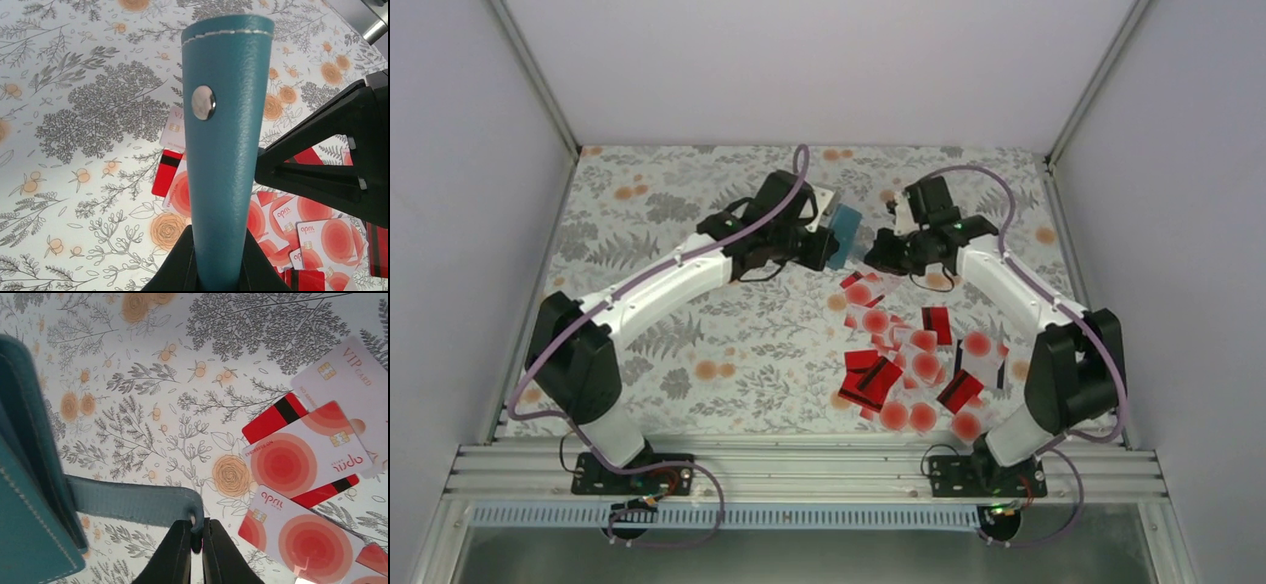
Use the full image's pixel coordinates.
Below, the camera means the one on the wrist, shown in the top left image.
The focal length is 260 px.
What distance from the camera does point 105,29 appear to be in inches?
13.27

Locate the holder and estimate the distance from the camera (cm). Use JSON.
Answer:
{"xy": [227, 151], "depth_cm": 5.2}

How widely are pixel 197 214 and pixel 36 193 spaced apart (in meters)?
0.256

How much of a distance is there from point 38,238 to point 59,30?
0.234m

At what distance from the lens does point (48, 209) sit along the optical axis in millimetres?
262

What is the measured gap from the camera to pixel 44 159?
0.900 ft

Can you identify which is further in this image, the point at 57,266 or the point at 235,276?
the point at 57,266

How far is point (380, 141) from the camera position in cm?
10.6

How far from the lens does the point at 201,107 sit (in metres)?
0.051

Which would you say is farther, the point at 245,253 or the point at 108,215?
the point at 108,215

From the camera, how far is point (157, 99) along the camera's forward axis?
326 millimetres

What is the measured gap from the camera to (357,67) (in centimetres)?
44.0

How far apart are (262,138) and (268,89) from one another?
0.079m

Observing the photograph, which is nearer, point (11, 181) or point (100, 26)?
point (11, 181)

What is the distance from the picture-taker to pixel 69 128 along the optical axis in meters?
0.290

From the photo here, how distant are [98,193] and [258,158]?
186 mm

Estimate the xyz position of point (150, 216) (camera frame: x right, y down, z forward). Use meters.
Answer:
(-0.045, 0.076, 0.283)

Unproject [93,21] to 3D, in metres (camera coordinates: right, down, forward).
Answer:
(-0.126, -0.155, 0.336)
